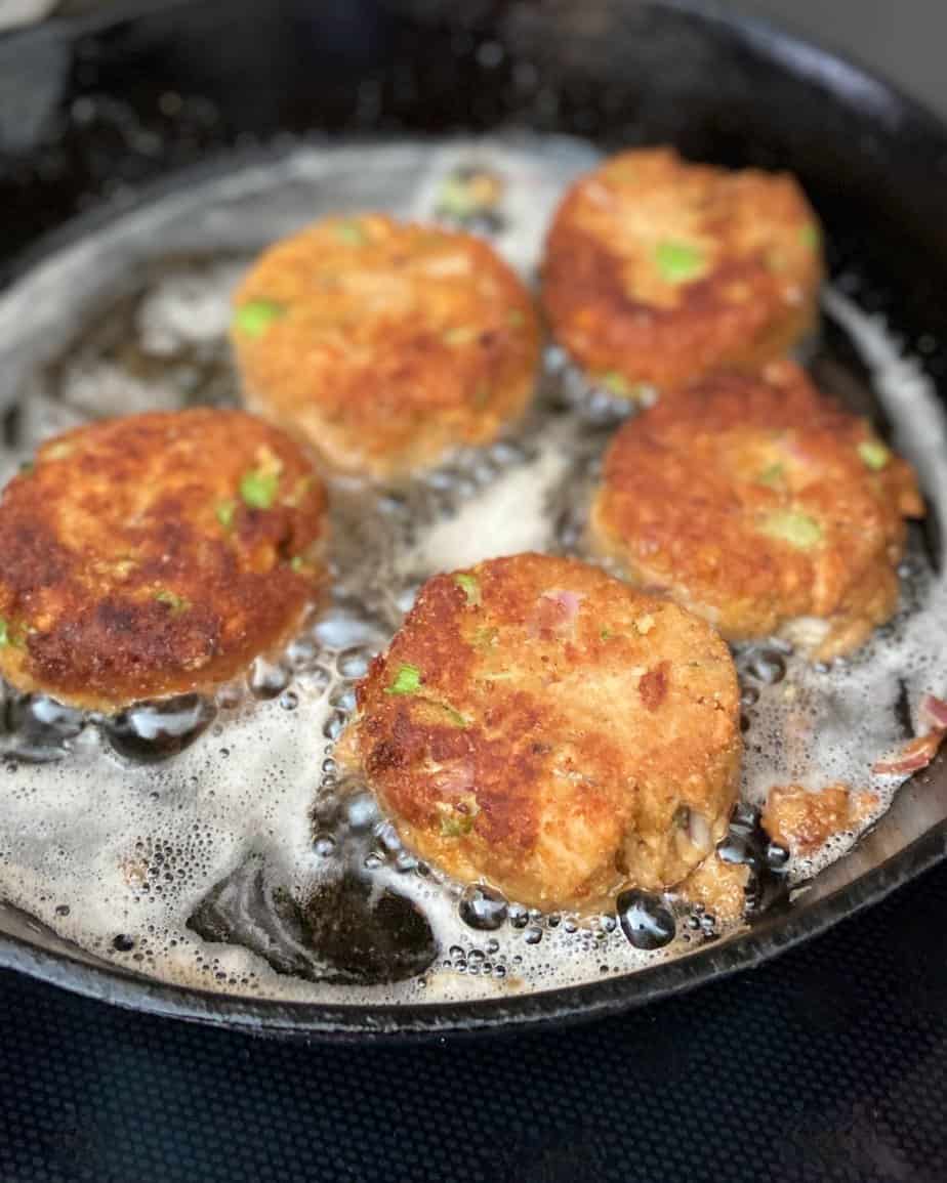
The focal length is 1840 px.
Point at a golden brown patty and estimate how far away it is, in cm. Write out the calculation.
Location: (550, 732)
Edge pixels: (359, 686), (735, 778)
Size in pixels = sqrt((735 - 359)^2 + (778 - 686)^2) = 387 px
Actual size: about 7.2 cm
Depth = focal length * actual size / size in pixels = 1840 * 7.2 / 387 = 34.2 cm
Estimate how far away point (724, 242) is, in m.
0.437
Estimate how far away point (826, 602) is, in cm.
37.4
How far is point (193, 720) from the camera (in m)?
0.368
